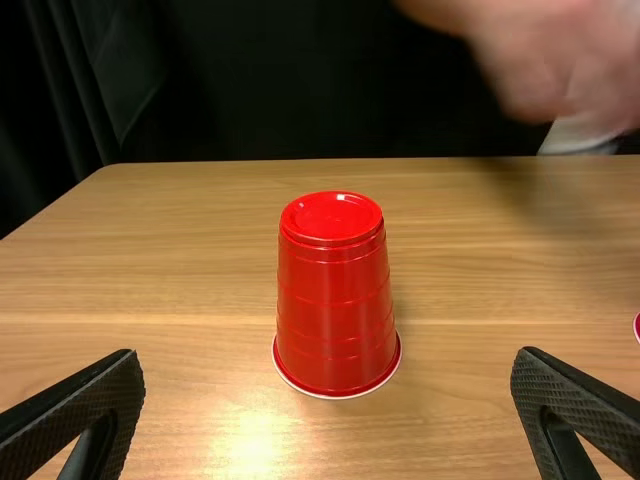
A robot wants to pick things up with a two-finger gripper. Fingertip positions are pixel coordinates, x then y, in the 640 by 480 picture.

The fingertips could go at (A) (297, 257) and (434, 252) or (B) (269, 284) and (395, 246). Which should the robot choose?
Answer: B

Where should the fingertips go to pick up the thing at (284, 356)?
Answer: [[262, 266], [404, 262]]

